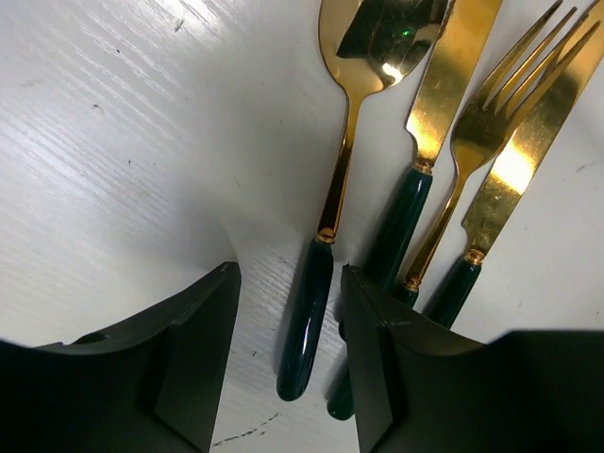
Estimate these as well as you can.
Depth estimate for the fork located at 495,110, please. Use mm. 137 mm
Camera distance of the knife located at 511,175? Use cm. 14.9 cm
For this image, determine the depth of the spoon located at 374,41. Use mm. 122 mm
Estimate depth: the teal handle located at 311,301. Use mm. 153 mm
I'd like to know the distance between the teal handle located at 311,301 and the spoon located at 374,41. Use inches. 3.9 in
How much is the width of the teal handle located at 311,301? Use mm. 13 mm
